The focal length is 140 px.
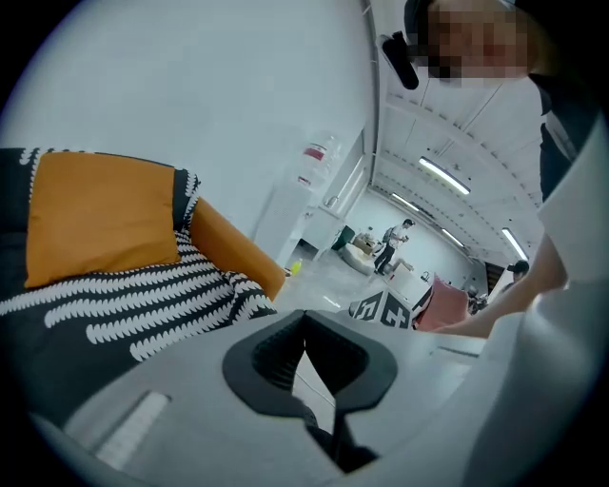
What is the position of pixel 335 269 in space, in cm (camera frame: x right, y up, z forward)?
(53.7, -48.6, 236.1)

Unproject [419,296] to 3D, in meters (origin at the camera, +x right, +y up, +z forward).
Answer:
(2.937, -1.411, 2.935)

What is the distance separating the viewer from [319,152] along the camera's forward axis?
0.958m

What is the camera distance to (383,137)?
102.39 inches

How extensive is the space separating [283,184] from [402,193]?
206.71 inches

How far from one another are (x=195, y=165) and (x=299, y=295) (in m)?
1.248

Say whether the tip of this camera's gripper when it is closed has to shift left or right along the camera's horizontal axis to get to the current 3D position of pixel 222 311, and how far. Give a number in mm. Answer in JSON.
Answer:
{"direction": "left", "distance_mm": 259}

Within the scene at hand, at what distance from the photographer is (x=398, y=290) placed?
3.204 metres

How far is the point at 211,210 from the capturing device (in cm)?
59.6

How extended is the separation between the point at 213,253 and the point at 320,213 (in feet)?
5.650

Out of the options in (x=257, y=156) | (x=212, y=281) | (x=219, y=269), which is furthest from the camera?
(x=257, y=156)

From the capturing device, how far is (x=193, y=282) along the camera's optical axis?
1.254 feet

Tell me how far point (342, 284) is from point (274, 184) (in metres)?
1.596

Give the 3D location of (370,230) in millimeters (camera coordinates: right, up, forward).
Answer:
(2655, 410, 5369)

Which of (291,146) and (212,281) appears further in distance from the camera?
(291,146)

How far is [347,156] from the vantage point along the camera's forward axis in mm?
2581

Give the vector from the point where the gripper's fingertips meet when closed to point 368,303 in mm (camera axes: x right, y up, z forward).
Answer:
(88, -40, 81)

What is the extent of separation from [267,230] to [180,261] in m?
0.760

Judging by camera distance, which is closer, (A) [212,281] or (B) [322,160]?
(A) [212,281]

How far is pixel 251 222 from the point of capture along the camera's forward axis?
1.187 meters

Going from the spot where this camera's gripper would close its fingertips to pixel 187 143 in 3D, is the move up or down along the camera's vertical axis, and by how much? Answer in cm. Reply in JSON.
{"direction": "up", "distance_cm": 50.2}

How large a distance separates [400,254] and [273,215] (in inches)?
221.22

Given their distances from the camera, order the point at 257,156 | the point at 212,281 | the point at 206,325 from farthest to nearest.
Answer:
the point at 257,156 → the point at 212,281 → the point at 206,325

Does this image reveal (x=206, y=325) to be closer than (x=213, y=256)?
Yes

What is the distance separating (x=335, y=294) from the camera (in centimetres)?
164.0

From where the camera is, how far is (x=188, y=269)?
41.2 centimetres

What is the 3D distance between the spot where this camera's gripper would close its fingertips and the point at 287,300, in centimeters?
114.4
